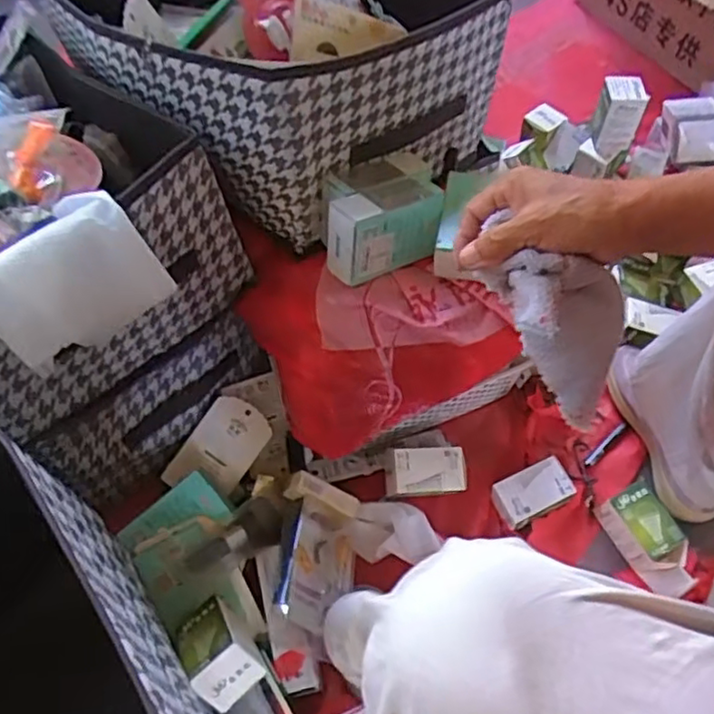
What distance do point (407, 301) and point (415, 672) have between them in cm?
40.4

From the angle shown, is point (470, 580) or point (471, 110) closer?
point (470, 580)

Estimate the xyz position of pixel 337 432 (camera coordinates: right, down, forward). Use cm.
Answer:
(-1.8, 7.5, 63.6)

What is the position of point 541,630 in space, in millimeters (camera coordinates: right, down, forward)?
(73, 109, 247)

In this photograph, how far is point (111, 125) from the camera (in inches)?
26.29

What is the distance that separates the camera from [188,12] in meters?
0.791

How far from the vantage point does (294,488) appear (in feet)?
2.304

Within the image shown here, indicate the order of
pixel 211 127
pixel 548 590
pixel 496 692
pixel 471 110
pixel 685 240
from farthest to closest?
1. pixel 471 110
2. pixel 211 127
3. pixel 685 240
4. pixel 548 590
5. pixel 496 692

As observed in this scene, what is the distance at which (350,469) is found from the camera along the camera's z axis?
0.761 metres

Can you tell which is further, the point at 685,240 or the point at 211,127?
the point at 211,127

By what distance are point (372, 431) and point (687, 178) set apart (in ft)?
1.195

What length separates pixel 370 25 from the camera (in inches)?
25.60

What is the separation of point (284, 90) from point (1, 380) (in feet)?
1.055

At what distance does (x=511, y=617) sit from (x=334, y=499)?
1.560 feet

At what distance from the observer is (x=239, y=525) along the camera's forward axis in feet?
2.205

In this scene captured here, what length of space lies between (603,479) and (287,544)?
0.379m

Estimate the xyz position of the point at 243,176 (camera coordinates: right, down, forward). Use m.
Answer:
(-0.105, -0.169, 0.629)

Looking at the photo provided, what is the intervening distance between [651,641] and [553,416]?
0.545 metres

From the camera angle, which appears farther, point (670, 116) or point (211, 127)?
point (670, 116)

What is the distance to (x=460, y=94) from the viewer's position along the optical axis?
0.669 metres

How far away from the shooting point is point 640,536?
682 mm

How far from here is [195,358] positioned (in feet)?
2.334

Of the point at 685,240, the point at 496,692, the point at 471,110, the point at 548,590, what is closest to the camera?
the point at 496,692
